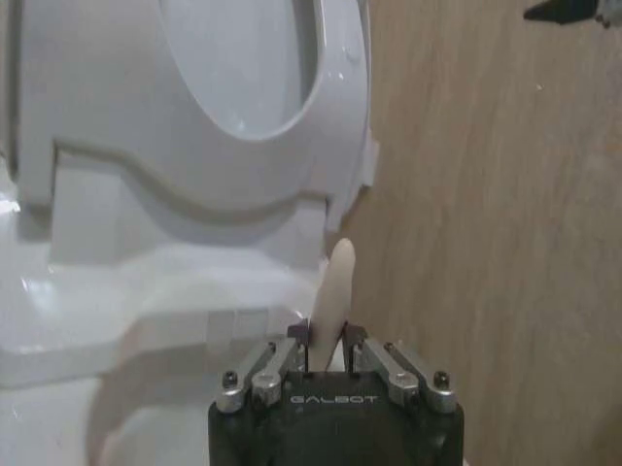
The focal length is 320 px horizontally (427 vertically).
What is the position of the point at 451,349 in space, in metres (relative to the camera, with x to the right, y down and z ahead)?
(0.292, 0.177, 0.670)

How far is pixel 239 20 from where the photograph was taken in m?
0.420

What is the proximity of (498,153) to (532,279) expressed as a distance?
19.2 cm

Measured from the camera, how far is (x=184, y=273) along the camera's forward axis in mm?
354

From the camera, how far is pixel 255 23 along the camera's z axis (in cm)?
43.2

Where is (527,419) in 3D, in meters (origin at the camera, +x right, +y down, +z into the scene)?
(0.378, 0.242, 0.555)

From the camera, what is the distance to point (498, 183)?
0.618m

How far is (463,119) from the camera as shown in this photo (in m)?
0.679

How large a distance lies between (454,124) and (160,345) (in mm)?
656

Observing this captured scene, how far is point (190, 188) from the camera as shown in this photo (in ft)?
1.131

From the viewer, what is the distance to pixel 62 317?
0.856 ft

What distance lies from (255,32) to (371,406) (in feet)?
1.384

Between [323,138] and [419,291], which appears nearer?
[323,138]

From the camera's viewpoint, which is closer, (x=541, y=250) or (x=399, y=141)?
(x=541, y=250)

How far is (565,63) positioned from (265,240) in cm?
56.7

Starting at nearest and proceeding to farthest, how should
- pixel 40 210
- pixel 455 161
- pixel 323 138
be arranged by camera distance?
pixel 40 210 → pixel 323 138 → pixel 455 161

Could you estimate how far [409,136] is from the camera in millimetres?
781
